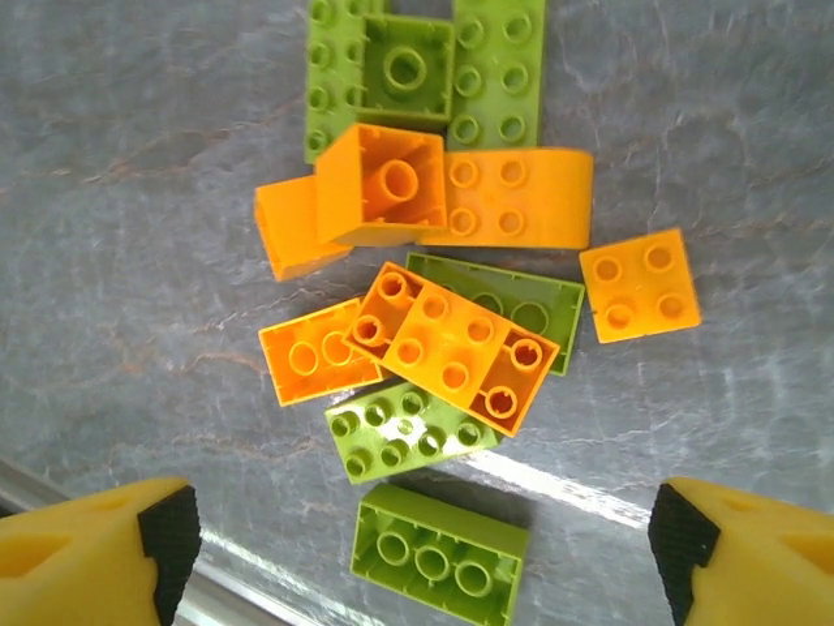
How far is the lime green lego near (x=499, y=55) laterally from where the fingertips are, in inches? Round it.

Right 1 inch.

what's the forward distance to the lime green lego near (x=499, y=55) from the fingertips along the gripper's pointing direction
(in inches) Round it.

5 inches.

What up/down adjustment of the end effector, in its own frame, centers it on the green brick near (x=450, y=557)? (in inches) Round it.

Move the gripper 4 inches down.

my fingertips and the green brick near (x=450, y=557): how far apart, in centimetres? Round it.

11 centimetres.

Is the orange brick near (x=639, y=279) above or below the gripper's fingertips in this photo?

In the photo, the orange brick near (x=639, y=279) is above the gripper's fingertips.

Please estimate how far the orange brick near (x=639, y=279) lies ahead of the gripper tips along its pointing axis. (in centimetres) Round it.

8 centimetres.

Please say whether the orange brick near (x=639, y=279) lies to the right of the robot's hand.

Yep.

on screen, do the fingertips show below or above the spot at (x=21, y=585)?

In the image, the fingertips are above the spot at (x=21, y=585).

